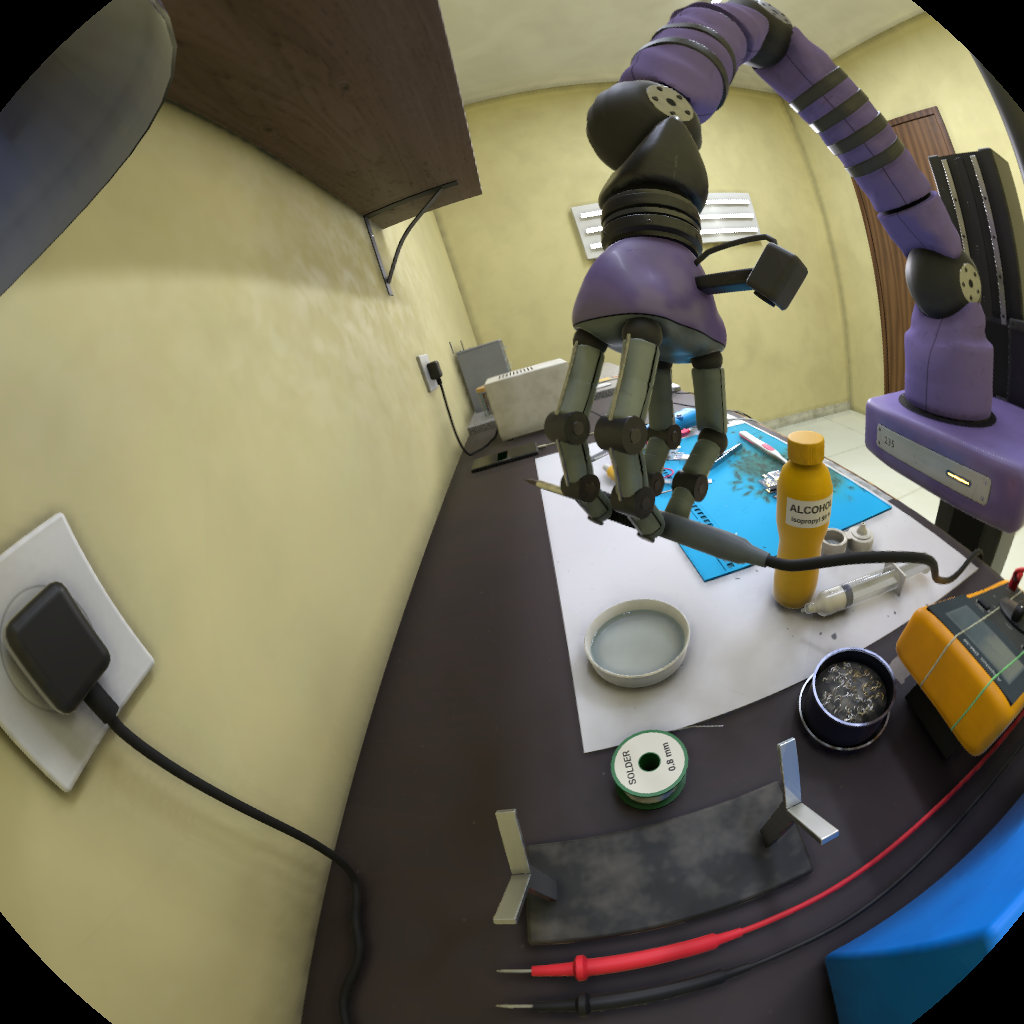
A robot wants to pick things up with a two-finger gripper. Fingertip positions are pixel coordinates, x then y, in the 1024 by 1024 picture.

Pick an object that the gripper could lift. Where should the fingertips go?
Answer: [[596, 781], [703, 766]]

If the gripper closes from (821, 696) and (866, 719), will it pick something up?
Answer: No

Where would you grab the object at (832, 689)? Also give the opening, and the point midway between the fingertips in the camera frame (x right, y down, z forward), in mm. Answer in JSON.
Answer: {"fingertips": [[795, 682], [892, 732]], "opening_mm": 82, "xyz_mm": [210, 124, 162]}

